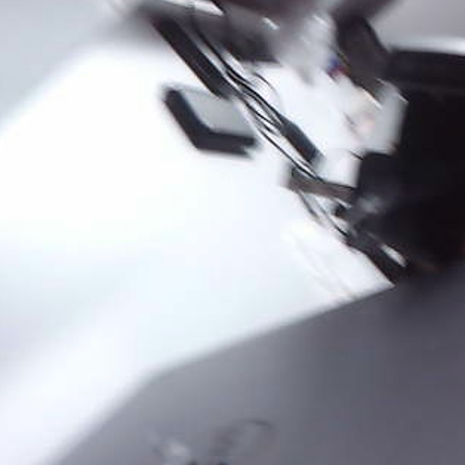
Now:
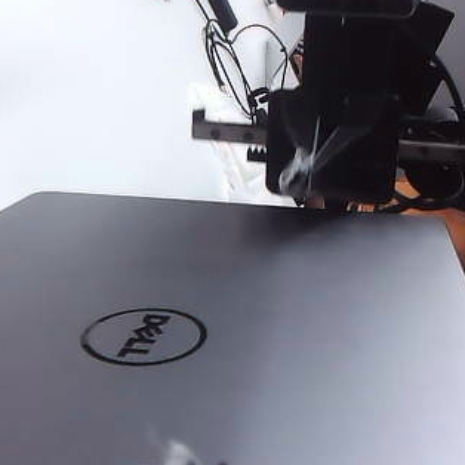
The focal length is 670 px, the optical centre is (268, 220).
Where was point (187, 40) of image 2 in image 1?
[278, 188]
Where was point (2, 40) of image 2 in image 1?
[108, 247]
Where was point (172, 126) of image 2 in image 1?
[275, 274]
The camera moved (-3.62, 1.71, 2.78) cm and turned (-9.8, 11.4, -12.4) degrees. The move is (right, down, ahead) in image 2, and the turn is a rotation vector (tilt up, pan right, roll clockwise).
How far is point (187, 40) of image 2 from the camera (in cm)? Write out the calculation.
Match in image 1: (278, 188)
Lens distortion: small
Corrected for the turn = (278, 188) rotated by (9.8, -11.4, 12.4) degrees = (162, 58)
Parallax in x = 162 - 187 = -25 px
Pixels from centre = 162 - 268 = -106 px
Depth = (focal length * move right - pixels from centre * move ahead) / parallax = (670 * (-3.62) - (-106) * 2.78) / (-25) = (-2425.4 - (-294.68)) / (-25) = -2130.72 / (-25) = 85.2 cm
